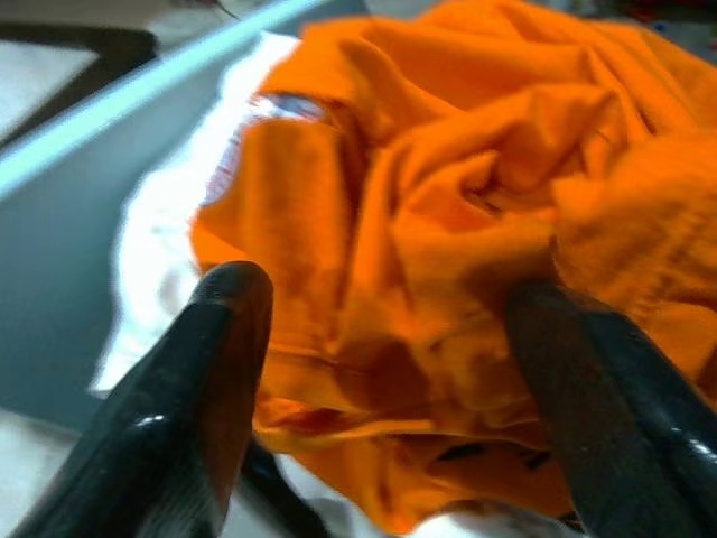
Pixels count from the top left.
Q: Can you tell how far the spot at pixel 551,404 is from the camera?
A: That's 3.2in.
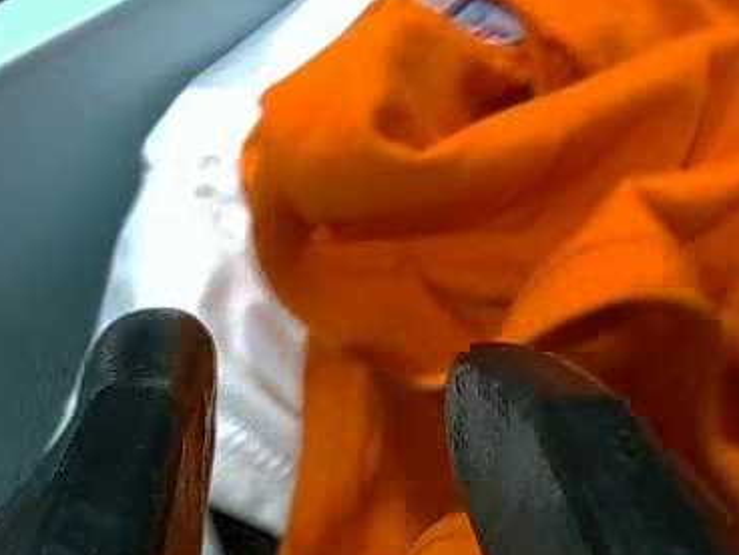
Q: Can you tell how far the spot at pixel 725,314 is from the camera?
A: That's 6.7in.
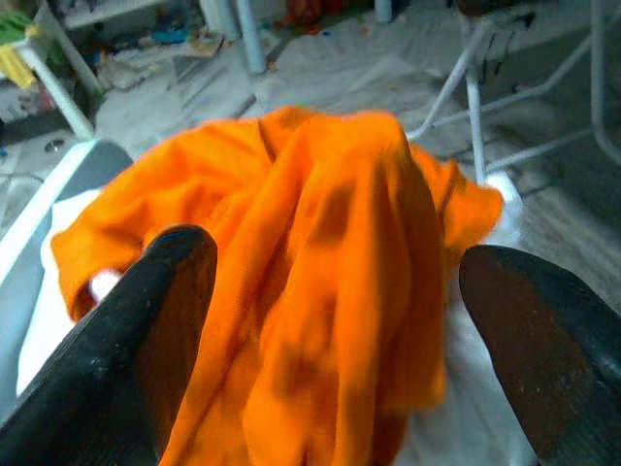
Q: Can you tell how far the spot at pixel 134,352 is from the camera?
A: That's 2.3in.
